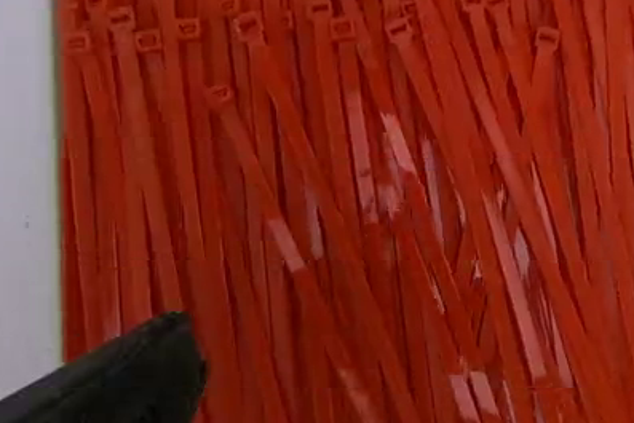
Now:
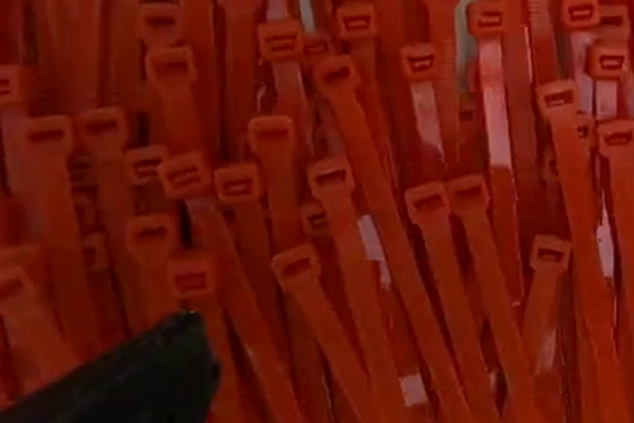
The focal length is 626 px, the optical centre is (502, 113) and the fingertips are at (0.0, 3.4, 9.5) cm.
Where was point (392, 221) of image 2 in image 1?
[452, 11]
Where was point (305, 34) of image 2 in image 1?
out of view
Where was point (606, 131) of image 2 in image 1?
out of view
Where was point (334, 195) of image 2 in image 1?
out of view
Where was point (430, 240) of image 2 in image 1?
[474, 24]
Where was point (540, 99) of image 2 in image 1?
out of view
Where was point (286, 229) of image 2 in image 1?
[393, 9]
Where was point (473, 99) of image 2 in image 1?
out of view
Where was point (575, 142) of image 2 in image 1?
out of view
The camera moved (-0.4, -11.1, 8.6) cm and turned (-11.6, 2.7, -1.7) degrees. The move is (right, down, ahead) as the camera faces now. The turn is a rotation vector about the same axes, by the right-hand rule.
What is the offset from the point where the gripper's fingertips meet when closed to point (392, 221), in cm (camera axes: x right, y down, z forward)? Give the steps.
In image 1: (452, 11)
Lens distortion: small
Without the rotation = (452, 11) rotated by (11.6, -2.7, 1.7) degrees = (424, -128)
Parallax in y = -128 − 221 = -349 px
Pixels from centre = -128 − 113 = -241 px
Depth = (focal length × move down − pixels from centre × move ahead) / parallax = (626 × (-11.1) − (-241) × 8.6) / (-349) = (-6948.6 − (-2072.6)) / (-349) = -4876 / (-349) = 14.0 cm
Right of the camera = (x − centre x) × depth / focal length = (392 − 502) × 14.0 / 626 = -2.5 cm
Down from the camera = (y − centre y) × depth / focal length = (221 − 113) × 14.0 / 626 = 2.4 cm
Offset = (right, down, depth) − fingertips = (-2.5, 2.4, 14.0) − (0.0, 3.4, 9.5) = (-2.5, -1.0, 4.5) cm
Would closing now pinch that exact spot? no
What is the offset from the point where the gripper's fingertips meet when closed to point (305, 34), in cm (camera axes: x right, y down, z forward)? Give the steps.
In image 1: out of view, so can't triangulate
Depth ≈ 13.9 cm
Right of the camera = (x − centre x) × depth / focal length = (305 − 502) × 13.9 / 626 = -4.4 cm
Down from the camera = (y − centre y) × depth / focal length = (34 − 113) × 13.9 / 626 = -1.8 cm
Offset = (right, down, depth) − fingertips = (-4.4, -1.8, 13.9) − (0.0, 3.4, 9.5) = (-4.4, -5.2, 4.4) cm
Would closing now pinch that exact spot? no
